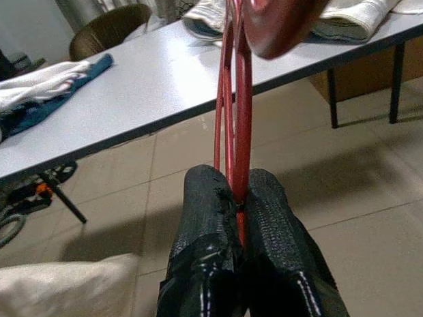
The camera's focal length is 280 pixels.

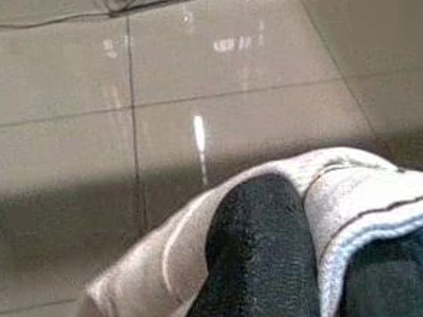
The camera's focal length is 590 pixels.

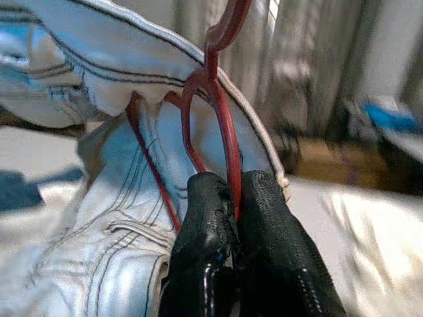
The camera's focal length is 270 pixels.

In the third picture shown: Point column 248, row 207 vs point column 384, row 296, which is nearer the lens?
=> Point column 248, row 207.
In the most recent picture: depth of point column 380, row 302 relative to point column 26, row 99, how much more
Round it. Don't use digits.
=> Five inches.
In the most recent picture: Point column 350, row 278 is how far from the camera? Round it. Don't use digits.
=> Sixteen inches.
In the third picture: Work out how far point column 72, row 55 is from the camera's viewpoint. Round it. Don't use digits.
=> Six inches.
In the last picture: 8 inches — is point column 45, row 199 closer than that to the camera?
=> No.
